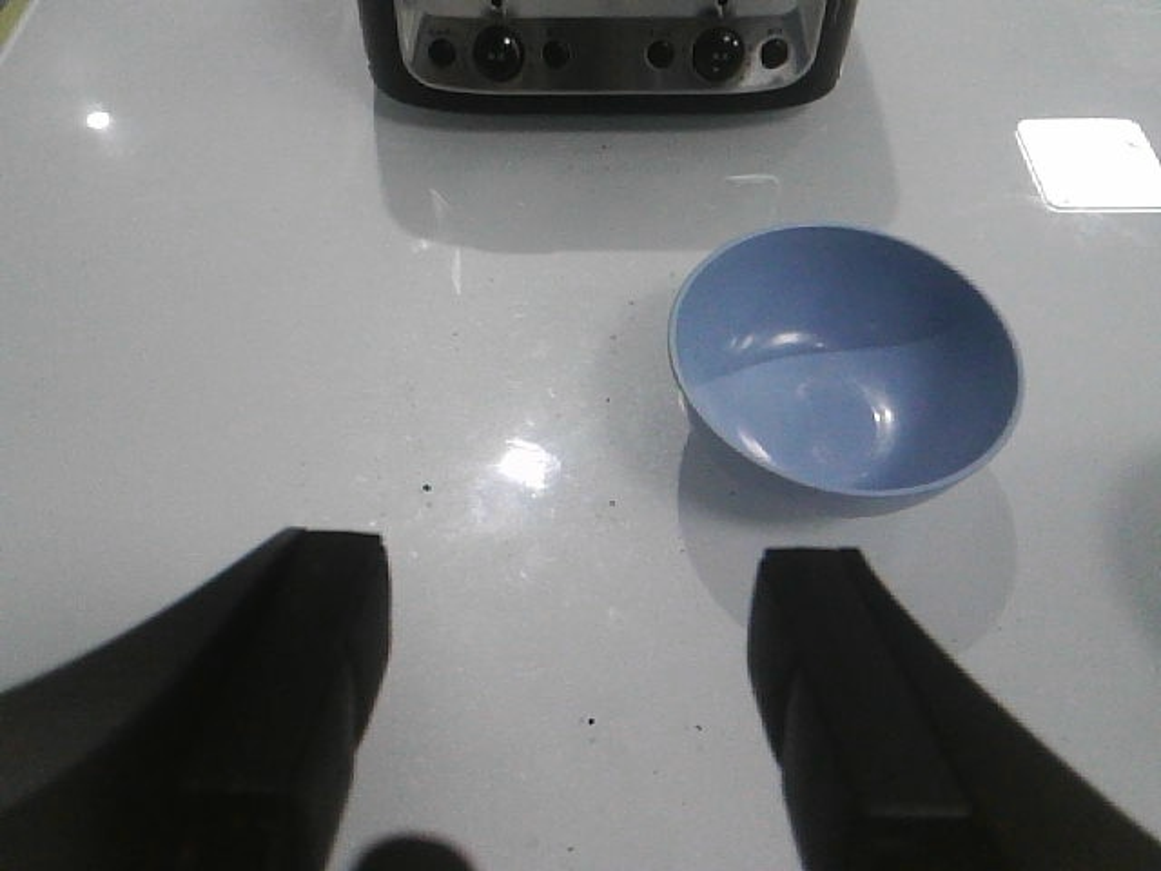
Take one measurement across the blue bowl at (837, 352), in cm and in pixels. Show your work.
Real span ≈ 13.3 cm
Edges: (672, 362), (1018, 362)
Span in pixels = 1018 - 672 = 346 px
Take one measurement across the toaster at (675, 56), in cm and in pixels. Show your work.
Real span ≈ 25.5 cm
Edges: (369, 56), (842, 56)
Span in pixels = 842 - 369 = 473 px
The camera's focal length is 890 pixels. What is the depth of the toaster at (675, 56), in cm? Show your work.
Depth = focal length * real span / span in pixels = 890 * 25.5 / 473 = 48.0 cm
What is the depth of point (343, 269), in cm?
44.8
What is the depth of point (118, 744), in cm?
7.0
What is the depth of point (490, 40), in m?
0.468
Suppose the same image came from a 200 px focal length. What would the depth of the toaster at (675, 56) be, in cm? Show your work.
Depth = focal length * real span / span in pixels = 200 * 25.5 / 473 = 10.8 cm
